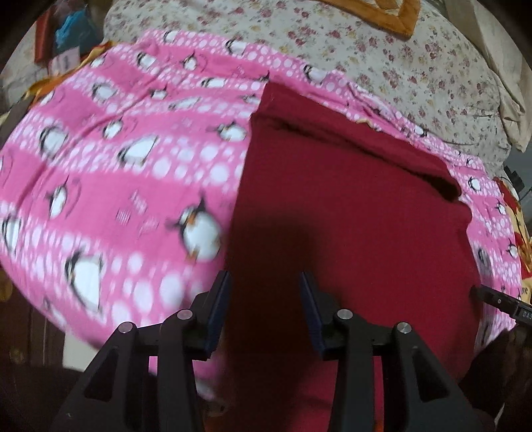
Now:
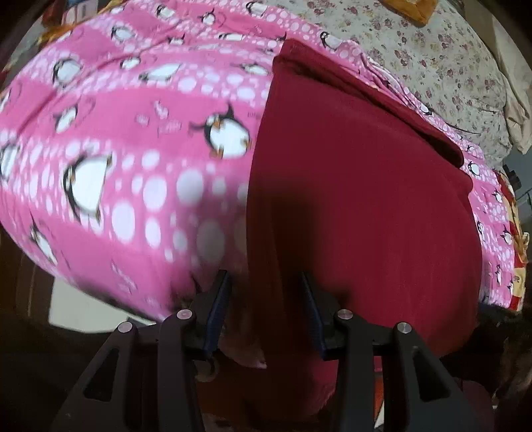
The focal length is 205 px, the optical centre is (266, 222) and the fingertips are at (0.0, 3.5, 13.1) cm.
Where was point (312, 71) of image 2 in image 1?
[290, 125]
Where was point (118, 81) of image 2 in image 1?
[100, 159]
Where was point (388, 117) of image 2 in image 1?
[377, 164]
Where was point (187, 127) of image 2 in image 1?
[163, 225]
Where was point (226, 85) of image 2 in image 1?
[199, 165]
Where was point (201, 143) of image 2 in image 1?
[176, 245]
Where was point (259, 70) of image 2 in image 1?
[236, 132]
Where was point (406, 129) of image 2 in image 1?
[398, 173]
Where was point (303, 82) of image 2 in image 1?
[282, 139]
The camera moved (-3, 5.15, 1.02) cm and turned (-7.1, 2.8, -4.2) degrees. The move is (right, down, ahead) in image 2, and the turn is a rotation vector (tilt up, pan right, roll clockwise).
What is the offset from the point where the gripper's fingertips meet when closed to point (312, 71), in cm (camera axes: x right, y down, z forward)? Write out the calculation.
In image 1: (290, 125)
Lens distortion: too large to triangulate
Depth ≈ 20.8 cm
Right of the camera ≈ 6.0 cm
Down from the camera ≈ -19.7 cm
From the fingertips = (right, down, depth) − fingertips = (6.0, -19.7, 20.8) − (0.0, 3.5, 13.1) = (6.0, -23.2, 7.7) cm
If I closed now, would that point be between the fingertips? no
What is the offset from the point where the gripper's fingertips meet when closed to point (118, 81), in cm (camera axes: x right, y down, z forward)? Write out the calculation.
In image 1: (100, 159)
Lens distortion: too large to triangulate
Depth ≈ 14.9 cm
Right of the camera ≈ -17.4 cm
Down from the camera ≈ -16.6 cm
From the fingertips = (right, down, depth) − fingertips = (-17.4, -16.6, 14.9) − (0.0, 3.5, 13.1) = (-17.4, -20.1, 1.8) cm
If I closed now, would that point be between the fingertips? no
